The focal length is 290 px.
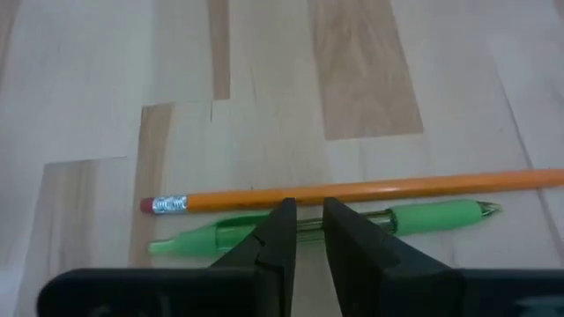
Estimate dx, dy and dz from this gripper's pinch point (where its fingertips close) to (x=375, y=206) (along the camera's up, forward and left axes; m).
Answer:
(-0.001, 0.013, -0.029)

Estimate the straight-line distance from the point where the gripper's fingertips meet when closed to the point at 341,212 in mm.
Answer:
19

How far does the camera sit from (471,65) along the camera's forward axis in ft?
0.472

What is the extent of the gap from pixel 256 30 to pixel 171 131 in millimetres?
71

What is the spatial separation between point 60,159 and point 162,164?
0.161 feet

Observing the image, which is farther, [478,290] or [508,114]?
[508,114]

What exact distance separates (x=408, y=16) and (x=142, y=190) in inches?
6.38

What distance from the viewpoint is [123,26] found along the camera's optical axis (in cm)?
15.7

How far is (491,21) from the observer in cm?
15.3

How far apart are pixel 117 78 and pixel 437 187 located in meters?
0.160

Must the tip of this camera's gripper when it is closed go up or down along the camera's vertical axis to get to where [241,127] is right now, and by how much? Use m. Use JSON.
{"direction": "up", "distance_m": 0.034}

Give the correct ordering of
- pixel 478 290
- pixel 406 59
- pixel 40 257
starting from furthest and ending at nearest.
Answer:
pixel 406 59 → pixel 40 257 → pixel 478 290

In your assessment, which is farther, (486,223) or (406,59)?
(406,59)

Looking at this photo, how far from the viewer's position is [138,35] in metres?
0.155

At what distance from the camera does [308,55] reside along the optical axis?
148mm

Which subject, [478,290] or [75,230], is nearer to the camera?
[478,290]

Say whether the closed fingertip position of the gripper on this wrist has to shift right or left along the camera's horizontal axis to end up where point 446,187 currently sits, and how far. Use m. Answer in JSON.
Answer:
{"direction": "right", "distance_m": 0.057}

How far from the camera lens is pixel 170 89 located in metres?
0.143

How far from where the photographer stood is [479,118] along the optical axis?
134mm

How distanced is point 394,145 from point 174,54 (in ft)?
0.395

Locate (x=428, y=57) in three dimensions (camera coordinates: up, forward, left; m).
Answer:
(0.052, 0.146, -0.074)

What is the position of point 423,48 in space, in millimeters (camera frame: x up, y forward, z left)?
(58, 148, -73)

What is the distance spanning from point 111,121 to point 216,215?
71mm

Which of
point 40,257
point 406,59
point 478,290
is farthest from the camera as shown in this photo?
point 406,59

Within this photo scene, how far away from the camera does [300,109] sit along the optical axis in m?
0.138

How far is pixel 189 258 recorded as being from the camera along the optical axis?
117 millimetres

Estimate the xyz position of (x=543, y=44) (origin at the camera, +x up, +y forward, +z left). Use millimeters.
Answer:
(60, 147, -134)
